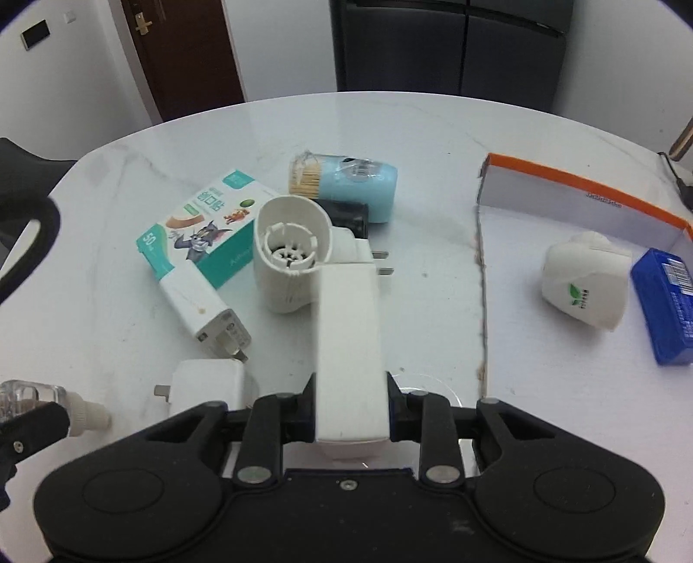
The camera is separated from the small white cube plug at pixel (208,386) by 14.4 centimeters.
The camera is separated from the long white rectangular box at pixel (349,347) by 10.8 centimeters.
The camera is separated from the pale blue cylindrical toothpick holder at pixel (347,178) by 19.7 centimeters.
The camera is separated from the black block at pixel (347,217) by 19.1 centimeters.
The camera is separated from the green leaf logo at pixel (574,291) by 15.4 centimeters.
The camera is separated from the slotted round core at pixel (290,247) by 16.8 centimeters.
